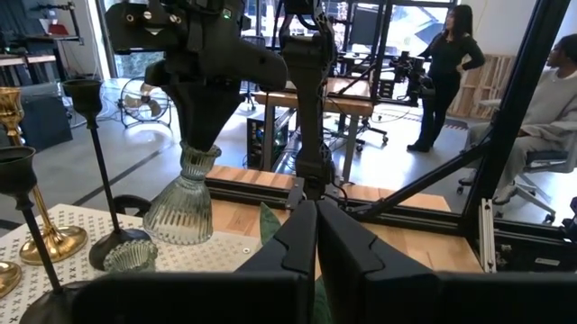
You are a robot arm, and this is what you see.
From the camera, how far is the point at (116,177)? The distance from the camera to the point at (116,177) comes out to 2.5 meters.
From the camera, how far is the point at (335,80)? The distance from the camera to the point at (335,80) comes out to 2.5 meters.
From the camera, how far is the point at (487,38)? The distance from the camera to the point at (487,38) comes out to 4.2 meters.
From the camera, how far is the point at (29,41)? The distance from the camera to the point at (29,41) comes out to 3.2 meters.
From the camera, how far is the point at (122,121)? The distance from the camera to the point at (122,121) comes out to 3.9 meters.
